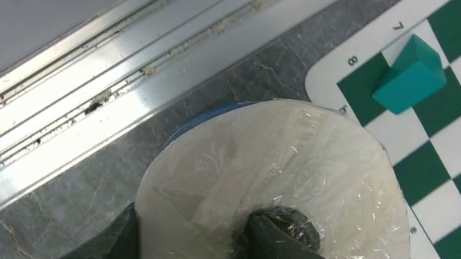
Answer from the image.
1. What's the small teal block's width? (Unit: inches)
1.2 inches
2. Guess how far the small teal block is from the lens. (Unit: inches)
8.6 inches
